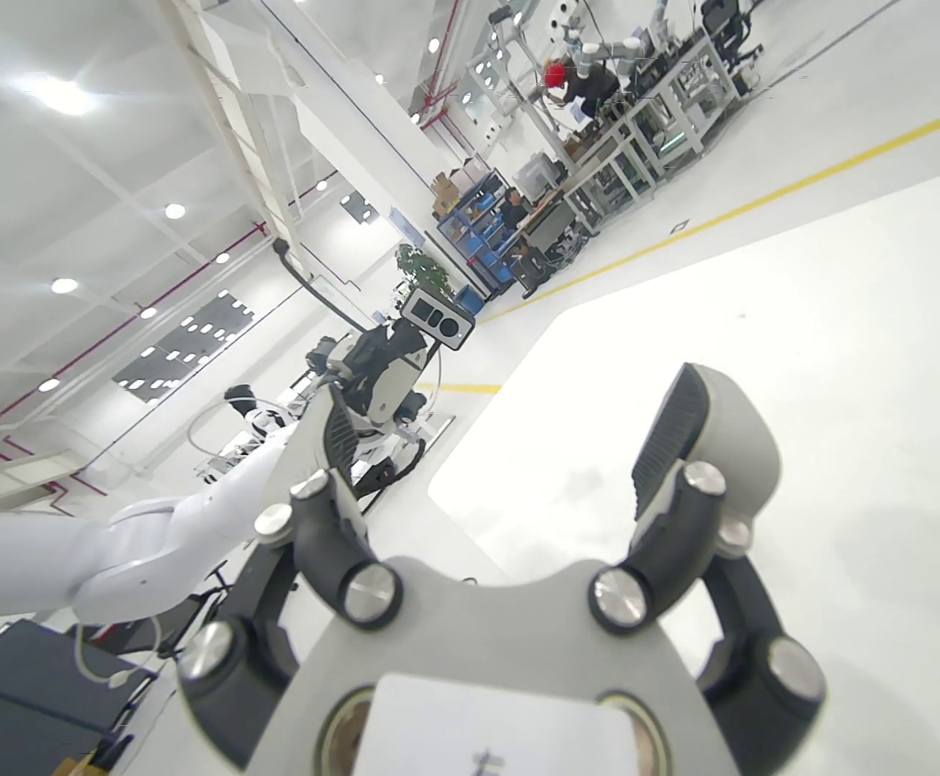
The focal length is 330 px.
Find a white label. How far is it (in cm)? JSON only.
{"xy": [426, 726], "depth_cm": 4.5}
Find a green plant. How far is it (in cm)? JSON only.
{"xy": [419, 267], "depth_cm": 571.4}
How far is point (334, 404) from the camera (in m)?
0.11
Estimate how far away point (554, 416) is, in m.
0.56
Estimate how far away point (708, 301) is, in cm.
48.7
